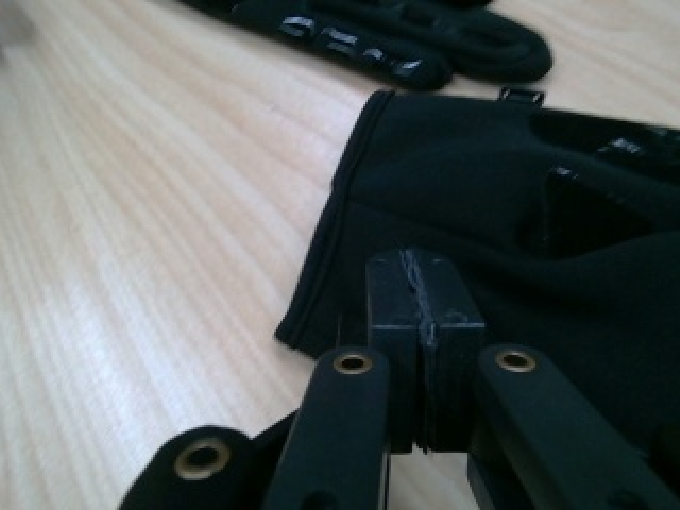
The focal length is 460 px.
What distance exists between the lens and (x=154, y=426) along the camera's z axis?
11.3cm

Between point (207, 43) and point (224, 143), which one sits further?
point (207, 43)

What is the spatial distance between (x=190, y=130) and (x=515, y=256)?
11.6cm

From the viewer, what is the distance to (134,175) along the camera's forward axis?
0.154 metres

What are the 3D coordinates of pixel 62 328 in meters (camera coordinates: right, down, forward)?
(-0.075, 0.020, 0.128)

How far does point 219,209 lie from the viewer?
143 millimetres

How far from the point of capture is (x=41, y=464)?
112 mm

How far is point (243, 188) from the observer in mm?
147

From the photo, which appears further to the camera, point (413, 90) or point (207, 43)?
point (207, 43)

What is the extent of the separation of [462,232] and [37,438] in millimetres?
114

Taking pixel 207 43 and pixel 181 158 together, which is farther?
pixel 207 43

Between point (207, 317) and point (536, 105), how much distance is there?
12.0 centimetres

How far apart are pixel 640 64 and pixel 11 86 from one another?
0.233m

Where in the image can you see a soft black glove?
(600,243)

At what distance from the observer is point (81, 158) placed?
15.9 cm

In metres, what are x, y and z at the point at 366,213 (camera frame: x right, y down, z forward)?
(0.007, -0.011, 0.121)

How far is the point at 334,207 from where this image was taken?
0.125m

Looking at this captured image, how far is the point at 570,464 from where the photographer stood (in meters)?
0.048
